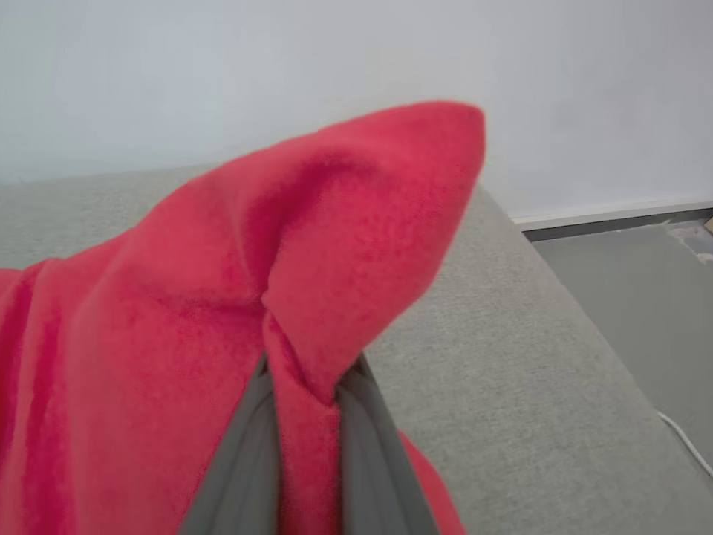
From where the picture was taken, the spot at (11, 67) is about 29.8 centimeters away.
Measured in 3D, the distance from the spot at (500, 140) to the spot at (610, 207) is 39.2 centimeters.
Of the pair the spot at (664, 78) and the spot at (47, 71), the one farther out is the spot at (664, 78).
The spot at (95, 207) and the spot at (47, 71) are 19.0 centimeters apart.
